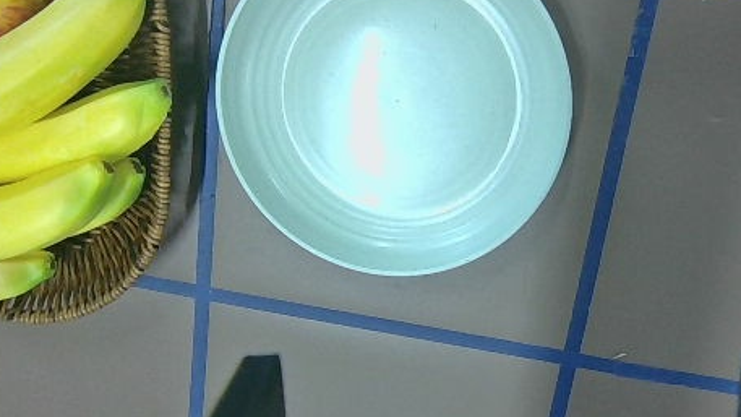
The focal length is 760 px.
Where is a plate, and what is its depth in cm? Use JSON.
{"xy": [394, 93], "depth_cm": 43.2}
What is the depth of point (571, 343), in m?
0.47
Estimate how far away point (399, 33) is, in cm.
42.2
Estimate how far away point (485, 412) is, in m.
0.49
